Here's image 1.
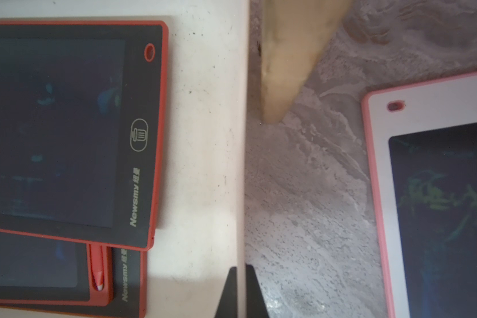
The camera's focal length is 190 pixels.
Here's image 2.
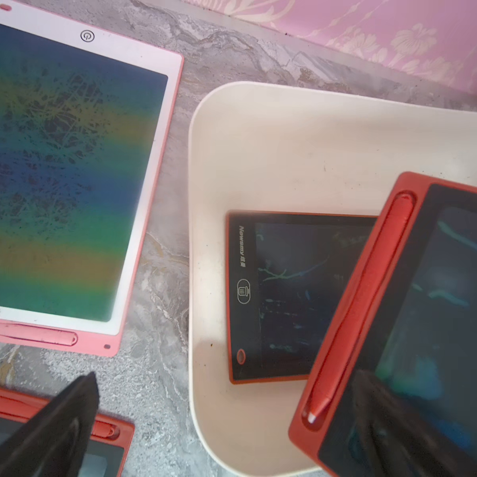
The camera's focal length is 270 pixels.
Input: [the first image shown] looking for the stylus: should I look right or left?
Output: Left
